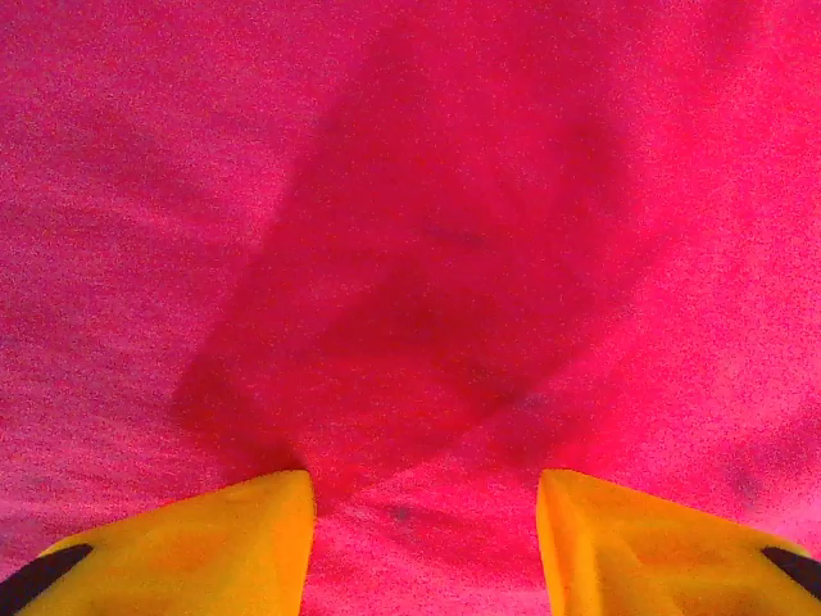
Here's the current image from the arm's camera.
Does the extended centerline of the gripper come within 3 cm of the red cloth located at (x=429, y=253)?
=> no
What's the z-distance of the red cloth located at (x=429, y=253) from the camera? Tell me briefly.
=> The range from the camera to the red cloth located at (x=429, y=253) is 8.0 cm.
